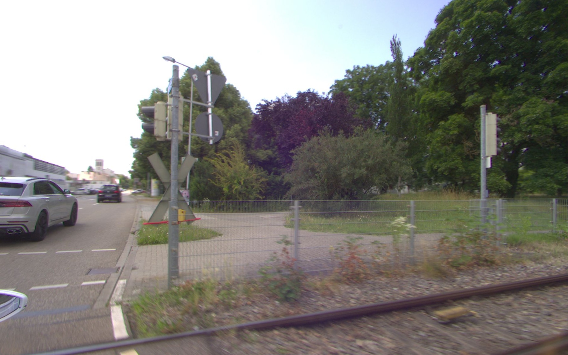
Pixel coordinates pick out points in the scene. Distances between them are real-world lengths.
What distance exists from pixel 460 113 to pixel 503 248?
2120 cm

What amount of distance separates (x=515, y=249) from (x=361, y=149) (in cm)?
657

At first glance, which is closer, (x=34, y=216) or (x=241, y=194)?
(x=34, y=216)

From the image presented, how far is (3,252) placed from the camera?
6.47 meters

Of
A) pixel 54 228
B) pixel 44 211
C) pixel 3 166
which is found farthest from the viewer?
pixel 3 166

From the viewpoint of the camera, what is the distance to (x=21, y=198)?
23.7 feet

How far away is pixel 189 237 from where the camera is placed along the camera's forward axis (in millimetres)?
8647

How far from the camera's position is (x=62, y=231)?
9.38 metres

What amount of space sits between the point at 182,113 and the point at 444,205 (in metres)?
12.1

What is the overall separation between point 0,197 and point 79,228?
3.53 m

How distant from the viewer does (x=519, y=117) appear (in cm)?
1745

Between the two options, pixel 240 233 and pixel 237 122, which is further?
pixel 237 122

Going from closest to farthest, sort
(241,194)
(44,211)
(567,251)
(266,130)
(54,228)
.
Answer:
(567,251) → (44,211) → (54,228) → (241,194) → (266,130)

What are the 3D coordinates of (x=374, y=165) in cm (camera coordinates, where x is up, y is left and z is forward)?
(76, -403, 1289)

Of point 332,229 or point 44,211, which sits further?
point 332,229

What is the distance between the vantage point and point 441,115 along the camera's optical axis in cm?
2216

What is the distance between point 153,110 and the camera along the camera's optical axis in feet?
15.6

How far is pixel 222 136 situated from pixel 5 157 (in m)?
43.7

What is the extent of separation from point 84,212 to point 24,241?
28.9 ft

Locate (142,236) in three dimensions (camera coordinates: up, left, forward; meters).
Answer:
(-1.46, 3.99, 8.18)

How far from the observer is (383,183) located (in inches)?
539

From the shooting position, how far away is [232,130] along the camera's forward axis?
31.5m

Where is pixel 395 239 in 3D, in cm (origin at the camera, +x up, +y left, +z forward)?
(-167, -342, 892)
